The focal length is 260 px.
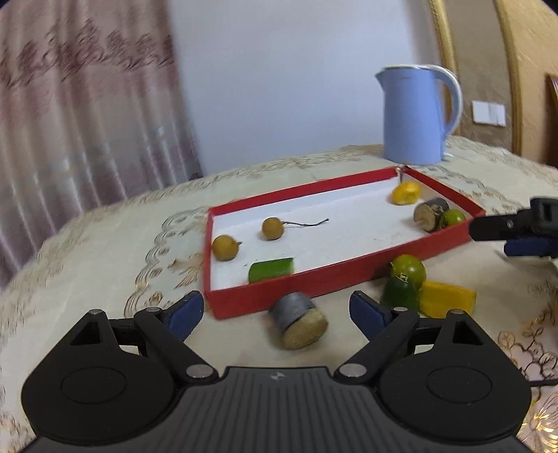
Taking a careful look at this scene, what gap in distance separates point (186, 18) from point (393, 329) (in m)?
1.551

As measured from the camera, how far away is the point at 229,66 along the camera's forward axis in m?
1.096

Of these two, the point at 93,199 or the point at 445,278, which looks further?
the point at 93,199

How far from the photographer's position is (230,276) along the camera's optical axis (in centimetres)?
27.2

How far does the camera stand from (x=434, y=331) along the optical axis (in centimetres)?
7.8

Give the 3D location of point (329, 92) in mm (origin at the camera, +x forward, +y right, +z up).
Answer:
(1071, 239, 645)

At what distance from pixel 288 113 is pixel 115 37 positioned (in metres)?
0.915

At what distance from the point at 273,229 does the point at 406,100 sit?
1.434 ft

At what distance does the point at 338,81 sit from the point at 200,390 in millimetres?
1250

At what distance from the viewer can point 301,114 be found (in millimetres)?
1161

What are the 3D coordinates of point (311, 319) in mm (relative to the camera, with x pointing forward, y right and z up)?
(173, 24, -61)

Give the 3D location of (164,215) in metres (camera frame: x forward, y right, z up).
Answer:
(0.474, -0.219, 0.031)

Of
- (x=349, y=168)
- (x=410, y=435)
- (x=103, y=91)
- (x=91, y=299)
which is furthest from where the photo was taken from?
(x=103, y=91)

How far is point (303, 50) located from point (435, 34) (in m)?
0.604

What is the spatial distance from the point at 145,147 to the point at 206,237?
3.313ft

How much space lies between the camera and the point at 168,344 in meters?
0.072

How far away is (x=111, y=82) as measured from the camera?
761mm

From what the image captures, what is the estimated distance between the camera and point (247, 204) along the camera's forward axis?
372 millimetres

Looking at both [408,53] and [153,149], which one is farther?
[153,149]

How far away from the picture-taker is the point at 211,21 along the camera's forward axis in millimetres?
973

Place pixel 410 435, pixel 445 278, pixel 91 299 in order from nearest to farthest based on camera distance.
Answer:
pixel 410 435
pixel 445 278
pixel 91 299

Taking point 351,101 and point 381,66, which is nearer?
point 381,66

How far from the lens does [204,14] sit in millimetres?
954
